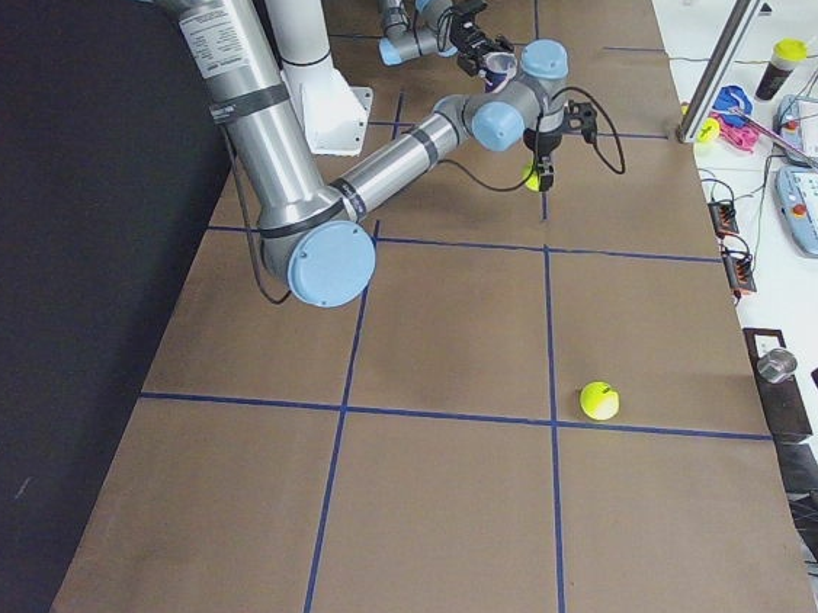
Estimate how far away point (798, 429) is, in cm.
103.7
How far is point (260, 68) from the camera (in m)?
0.61
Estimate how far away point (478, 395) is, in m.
1.04
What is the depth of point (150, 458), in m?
0.97
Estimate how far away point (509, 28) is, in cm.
176.7
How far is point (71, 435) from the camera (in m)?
0.99
